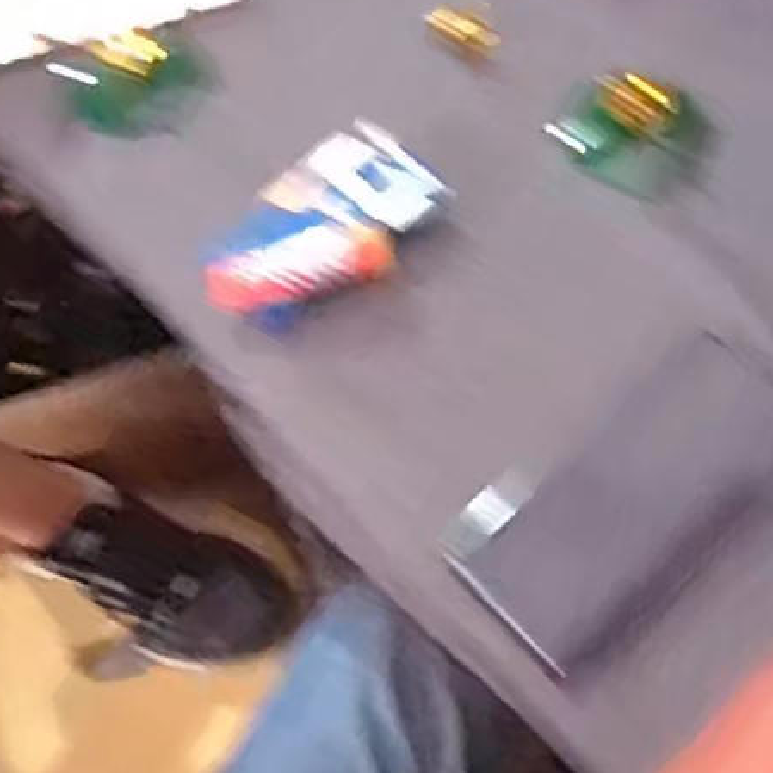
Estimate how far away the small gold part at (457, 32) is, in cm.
60.5
